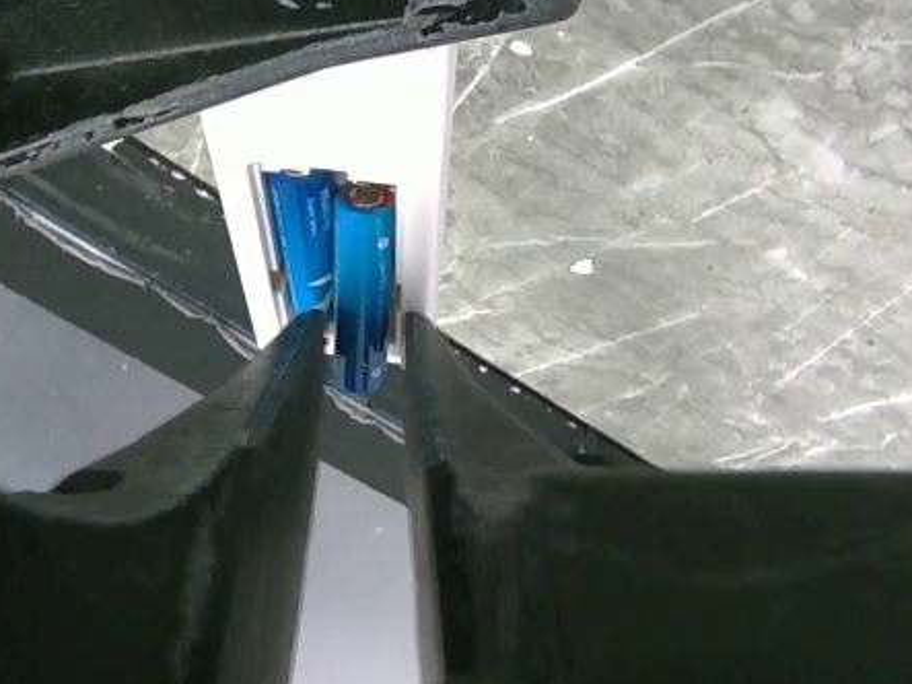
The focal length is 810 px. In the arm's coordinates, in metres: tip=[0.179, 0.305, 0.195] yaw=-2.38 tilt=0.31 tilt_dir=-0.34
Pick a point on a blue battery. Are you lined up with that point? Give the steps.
Blue battery: pixel (365, 209)
Spot straight below the gripper: (359, 326)
Gap right in the image ≈ 0.003 m
Gap up in the image ≈ 0.032 m
Image right, in the arm's axes = (cos(yaw), sin(yaw)) = (cos(-2.38), sin(-2.38)) = (-0.724, -0.690)
Image up, in the arm's axes = (-sin(yaw), cos(yaw)) = (0.690, -0.724)
Move = gap right × image right + gap up × image up = 0.003 × (-0.724, -0.690) + 0.032 × (0.690, -0.724) = (0.020, -0.025) m
Goal = tip + move = (0.179, 0.305) + (0.020, -0.025) = (0.199, 0.280) m
Length of the move = √(0.020² + (-0.025)²) = 0.032 m
Lined up (within 0.02 m)? 0.032 ≥ 0.02, so no
